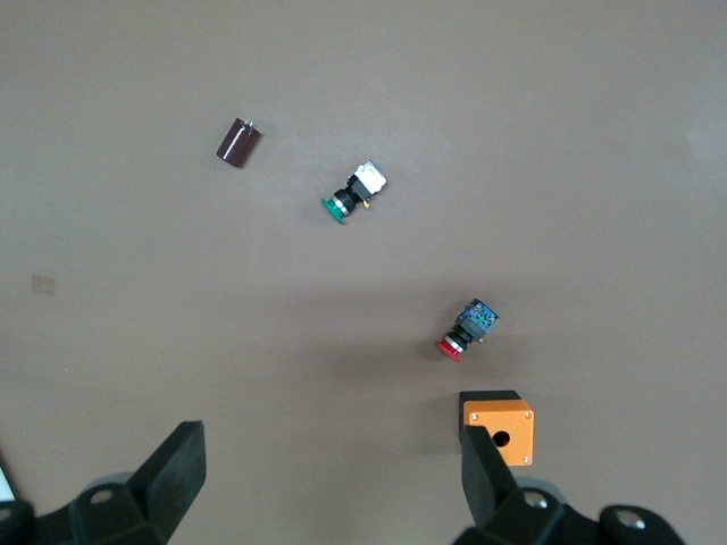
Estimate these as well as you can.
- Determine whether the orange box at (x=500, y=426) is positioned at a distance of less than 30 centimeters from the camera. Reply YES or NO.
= NO
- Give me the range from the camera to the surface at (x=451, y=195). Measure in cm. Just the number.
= 54.9
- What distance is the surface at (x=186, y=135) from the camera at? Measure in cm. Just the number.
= 54.1
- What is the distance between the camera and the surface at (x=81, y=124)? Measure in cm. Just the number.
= 54.1
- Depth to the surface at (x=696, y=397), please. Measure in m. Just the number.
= 0.584
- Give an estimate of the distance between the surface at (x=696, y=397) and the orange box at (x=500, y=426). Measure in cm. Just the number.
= 28.9
